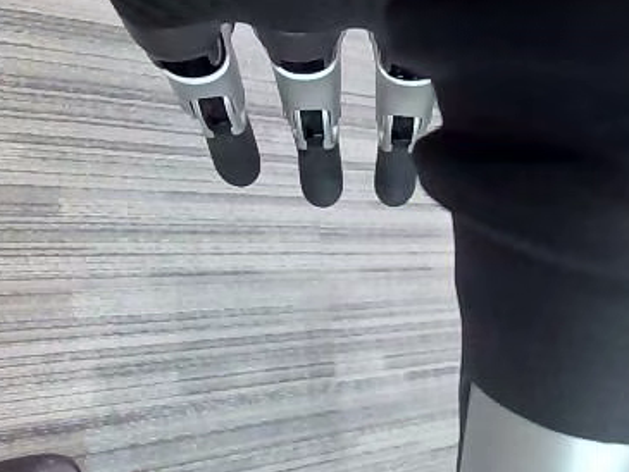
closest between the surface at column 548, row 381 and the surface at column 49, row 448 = surface at column 548, row 381
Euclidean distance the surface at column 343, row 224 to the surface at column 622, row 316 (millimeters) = 655
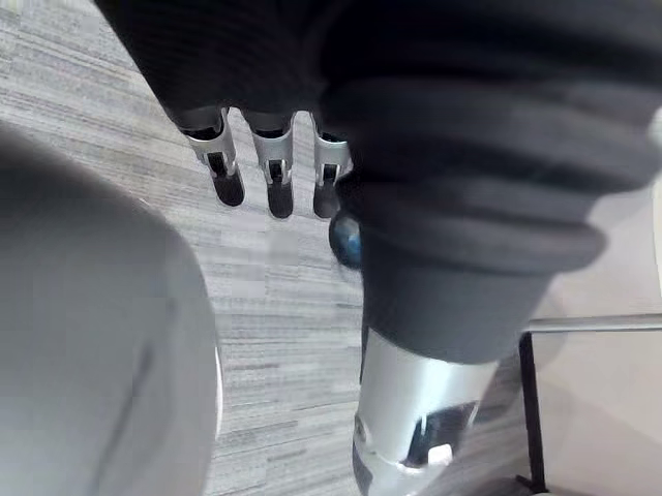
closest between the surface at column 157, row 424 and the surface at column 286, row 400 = surface at column 157, row 424
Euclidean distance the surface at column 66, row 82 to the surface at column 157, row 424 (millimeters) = 669
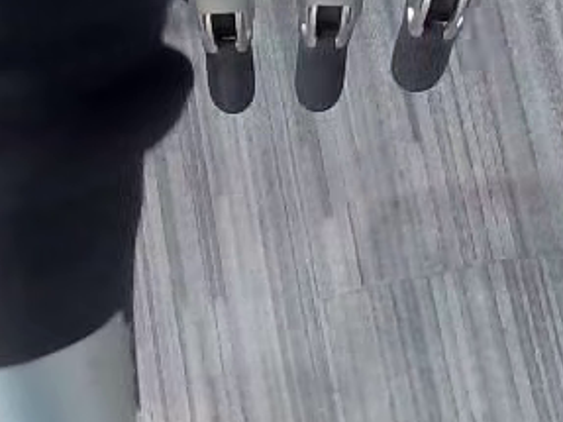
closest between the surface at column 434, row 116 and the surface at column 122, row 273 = surface at column 122, row 273
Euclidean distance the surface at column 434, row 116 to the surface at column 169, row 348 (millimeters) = 488
